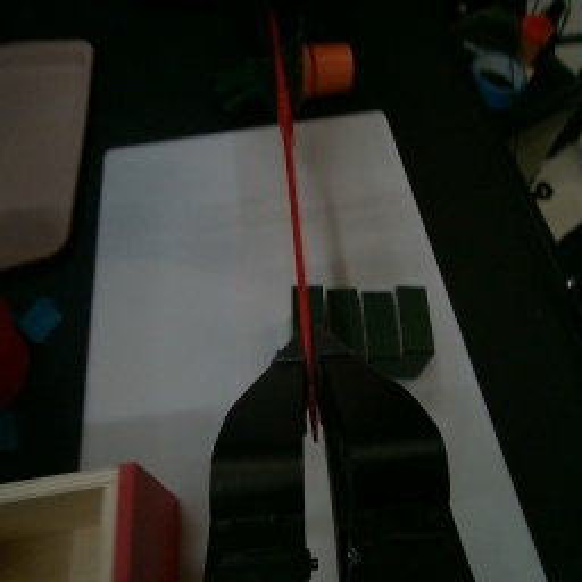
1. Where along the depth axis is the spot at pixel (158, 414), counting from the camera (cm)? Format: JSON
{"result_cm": 20.5}
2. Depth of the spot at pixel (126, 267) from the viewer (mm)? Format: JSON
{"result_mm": 247}
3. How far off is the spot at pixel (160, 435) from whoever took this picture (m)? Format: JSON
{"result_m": 0.200}
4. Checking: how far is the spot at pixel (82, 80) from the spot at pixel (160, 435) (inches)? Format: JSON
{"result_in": 11.5}
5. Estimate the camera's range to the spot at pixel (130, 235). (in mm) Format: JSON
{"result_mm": 259}
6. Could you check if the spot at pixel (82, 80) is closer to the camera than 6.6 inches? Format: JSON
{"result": false}
